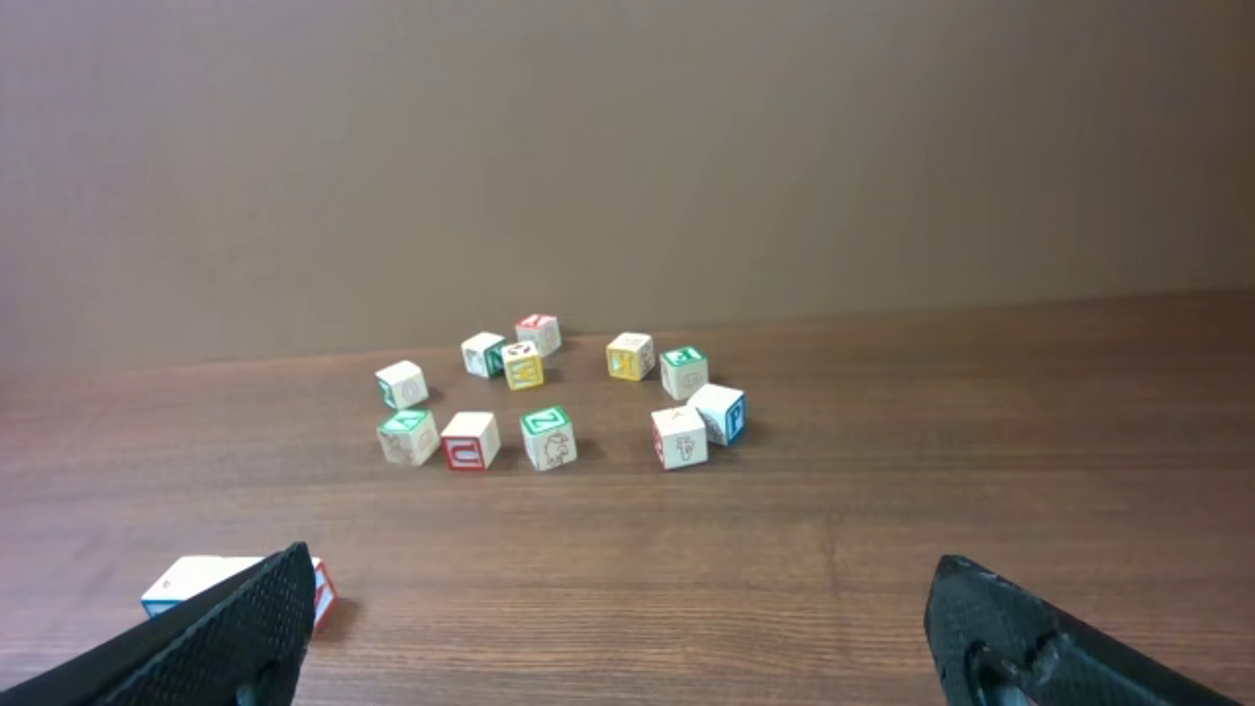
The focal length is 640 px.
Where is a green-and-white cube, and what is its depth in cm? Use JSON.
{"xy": [546, 422], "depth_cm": 44.3}
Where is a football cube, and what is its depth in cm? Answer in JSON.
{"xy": [716, 401], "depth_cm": 44.0}
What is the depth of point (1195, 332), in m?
0.509
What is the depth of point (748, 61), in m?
0.528
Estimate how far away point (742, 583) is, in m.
0.331
